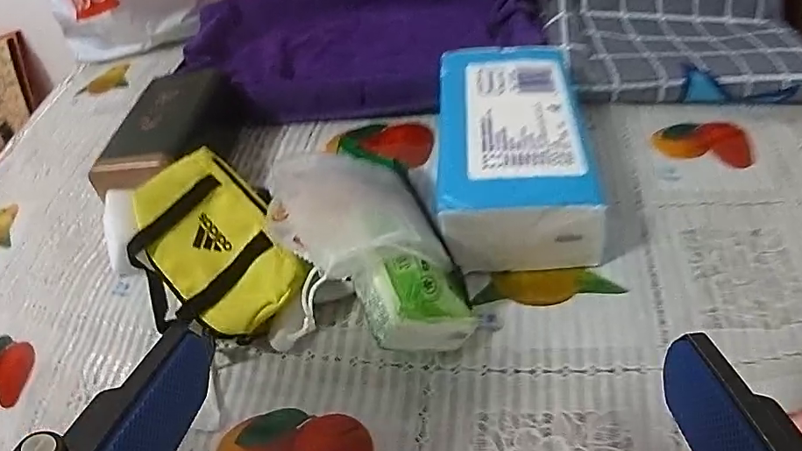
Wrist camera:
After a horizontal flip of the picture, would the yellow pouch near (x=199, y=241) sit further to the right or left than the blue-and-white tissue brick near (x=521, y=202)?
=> right
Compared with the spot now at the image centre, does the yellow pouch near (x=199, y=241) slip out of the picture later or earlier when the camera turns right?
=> earlier
